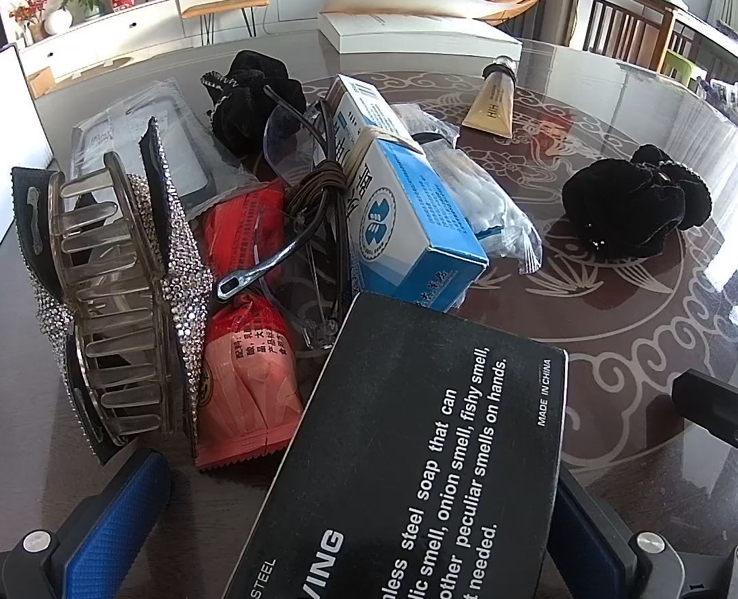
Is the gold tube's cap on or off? On
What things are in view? On a dark patterned table are a rhinestone-trimmed hair claw, black scrunchies, glasses, red and pink packets, a blue and white box, a black soap box, a small gold tube, clear plastic packages and a white box or book.
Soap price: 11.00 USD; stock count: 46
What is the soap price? The soap price is 11.00 USD.
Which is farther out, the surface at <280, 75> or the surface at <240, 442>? The surface at <280, 75>, it's more distant.
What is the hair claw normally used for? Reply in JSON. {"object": "hair claw", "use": "holding hair in place"}
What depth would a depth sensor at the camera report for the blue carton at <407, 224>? About 114 mm.
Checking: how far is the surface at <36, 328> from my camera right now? Depth: 141 mm.
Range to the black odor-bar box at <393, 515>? The black odor-bar box at <393, 515> sits about 70 mm away.
